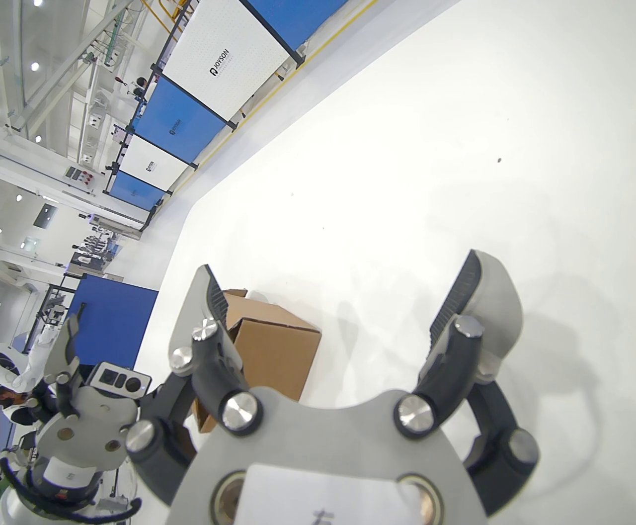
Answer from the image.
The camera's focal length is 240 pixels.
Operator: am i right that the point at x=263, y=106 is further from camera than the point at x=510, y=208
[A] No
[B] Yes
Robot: B
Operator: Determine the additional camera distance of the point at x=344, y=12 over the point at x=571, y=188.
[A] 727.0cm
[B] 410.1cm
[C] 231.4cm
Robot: C
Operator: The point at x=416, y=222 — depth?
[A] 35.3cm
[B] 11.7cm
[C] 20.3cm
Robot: C
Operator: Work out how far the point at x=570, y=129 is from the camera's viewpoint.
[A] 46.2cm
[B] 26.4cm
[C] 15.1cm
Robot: C
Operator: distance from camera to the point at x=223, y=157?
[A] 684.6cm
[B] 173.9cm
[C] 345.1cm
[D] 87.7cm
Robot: C
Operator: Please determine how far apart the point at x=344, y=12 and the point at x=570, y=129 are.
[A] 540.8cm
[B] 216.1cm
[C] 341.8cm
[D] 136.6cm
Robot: C
